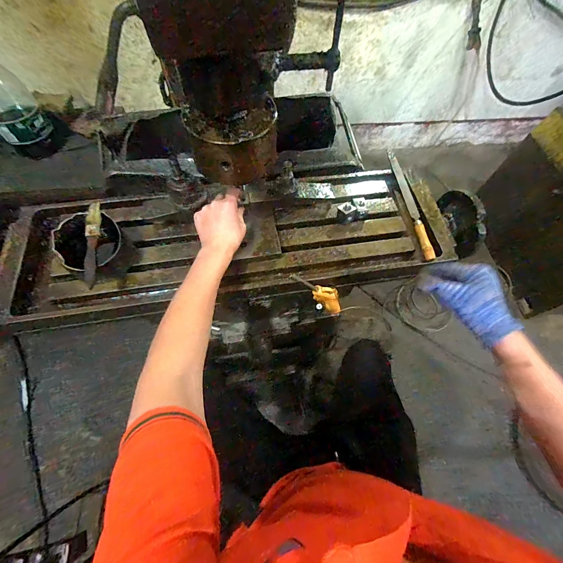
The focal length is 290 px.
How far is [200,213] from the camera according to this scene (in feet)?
1.54

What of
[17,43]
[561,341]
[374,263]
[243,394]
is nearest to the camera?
[374,263]

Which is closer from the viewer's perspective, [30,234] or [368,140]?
[30,234]

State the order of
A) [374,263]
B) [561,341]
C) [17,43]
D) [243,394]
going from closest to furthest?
[374,263] < [243,394] < [17,43] < [561,341]

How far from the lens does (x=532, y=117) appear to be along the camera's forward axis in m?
2.00

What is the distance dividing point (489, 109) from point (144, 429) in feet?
8.33

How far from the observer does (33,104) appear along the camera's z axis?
1.12 m

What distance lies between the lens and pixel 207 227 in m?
0.46

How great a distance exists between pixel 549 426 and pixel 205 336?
1.382 feet

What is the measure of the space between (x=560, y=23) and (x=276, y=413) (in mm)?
2285

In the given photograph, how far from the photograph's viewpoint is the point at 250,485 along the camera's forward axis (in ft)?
1.81

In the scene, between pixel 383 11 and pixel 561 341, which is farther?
pixel 561 341

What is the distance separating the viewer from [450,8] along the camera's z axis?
1.30m

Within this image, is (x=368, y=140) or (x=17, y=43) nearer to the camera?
(x=17, y=43)

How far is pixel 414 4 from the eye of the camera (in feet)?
4.24

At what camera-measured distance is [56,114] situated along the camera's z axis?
120.0 cm

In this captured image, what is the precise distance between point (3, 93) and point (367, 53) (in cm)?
155.5

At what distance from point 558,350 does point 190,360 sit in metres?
2.22

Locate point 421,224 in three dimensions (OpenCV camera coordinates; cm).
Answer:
(26.9, -10.9, 55.7)

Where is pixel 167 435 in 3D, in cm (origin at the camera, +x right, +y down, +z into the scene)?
(-9.2, 12.6, 23.6)

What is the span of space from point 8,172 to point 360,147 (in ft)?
6.34

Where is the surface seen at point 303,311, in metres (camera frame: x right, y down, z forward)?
(0.052, 0.070, 0.681)

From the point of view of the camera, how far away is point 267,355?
0.66 metres
